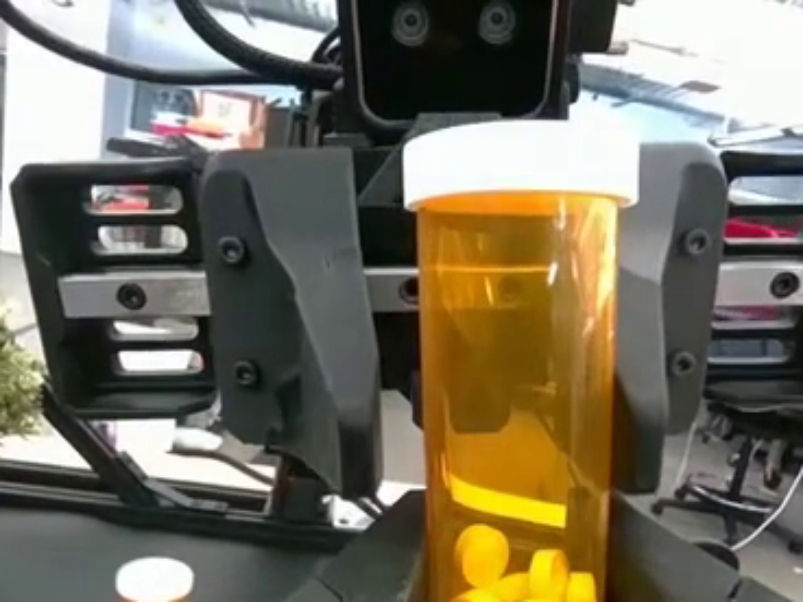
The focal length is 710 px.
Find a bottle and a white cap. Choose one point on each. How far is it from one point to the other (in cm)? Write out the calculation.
Bottle: pixel (518, 184), depth ≈ 7.7 cm
White cap: pixel (570, 158), depth ≈ 7.7 cm
Offset in the image plane ≈ 0.6 cm
Depth offset = 7.7 - 7.7 = 0.0 cm
Total distance = √(offset in the image plane² + depth offset²) = √(0.6² + 0.0²) = 0.6 cm
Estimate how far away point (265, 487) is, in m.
0.722
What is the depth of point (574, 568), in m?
0.084
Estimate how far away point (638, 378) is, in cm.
9.0
